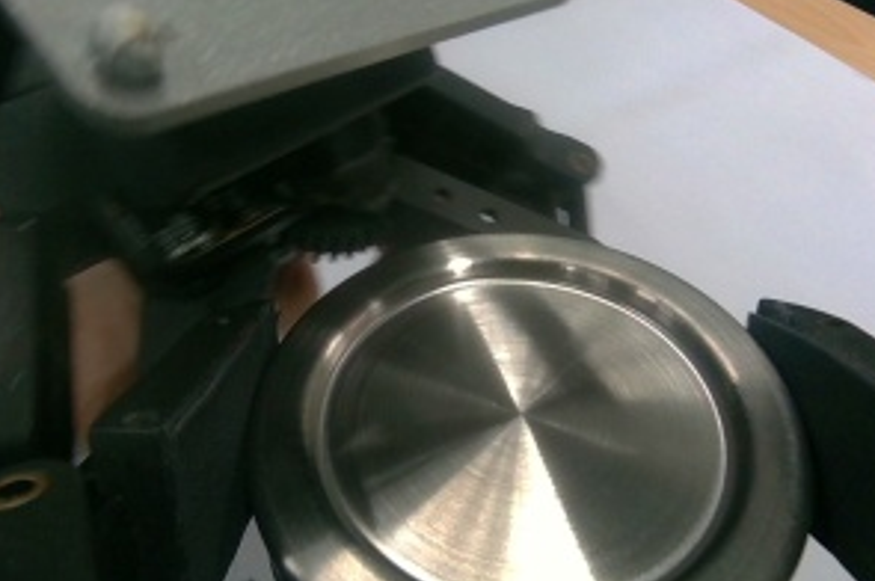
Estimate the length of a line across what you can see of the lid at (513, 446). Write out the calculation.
Actual span ≈ 6.4 cm
Endpoints: (259, 446), (802, 446)
Span in the image = 802 − 259 = 543 px
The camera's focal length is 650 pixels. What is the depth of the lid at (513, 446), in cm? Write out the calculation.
Depth = focal length × actual span / span in the image = 650 × 6.4 / 543 = 7.7 cm
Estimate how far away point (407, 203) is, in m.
0.117
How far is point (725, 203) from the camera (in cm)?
35.1
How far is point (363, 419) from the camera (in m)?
0.077
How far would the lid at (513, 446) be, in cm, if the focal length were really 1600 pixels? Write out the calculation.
Depth = focal length × actual span / span in the image = 1600 × 6.4 / 543 = 18.9 cm
